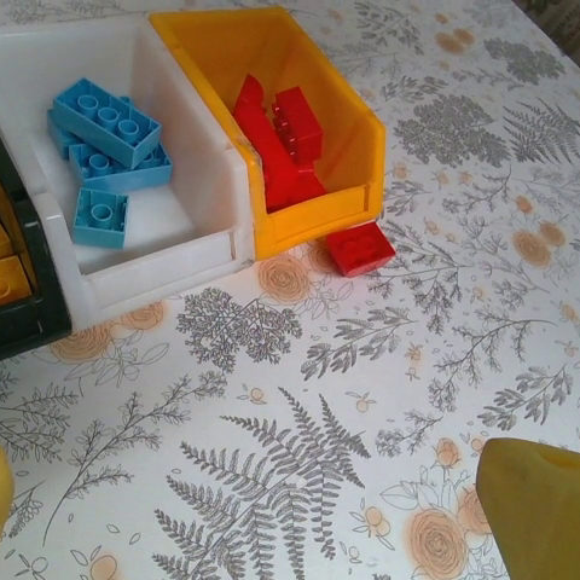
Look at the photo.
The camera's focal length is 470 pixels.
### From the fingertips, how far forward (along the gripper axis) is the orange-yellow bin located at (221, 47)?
333 mm.

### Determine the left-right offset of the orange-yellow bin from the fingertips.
Left by 13 mm.

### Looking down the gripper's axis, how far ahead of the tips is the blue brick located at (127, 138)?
248 mm.

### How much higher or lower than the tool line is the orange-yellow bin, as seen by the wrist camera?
Up by 83 mm.

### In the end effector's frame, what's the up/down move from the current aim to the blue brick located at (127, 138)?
Up by 28 mm.

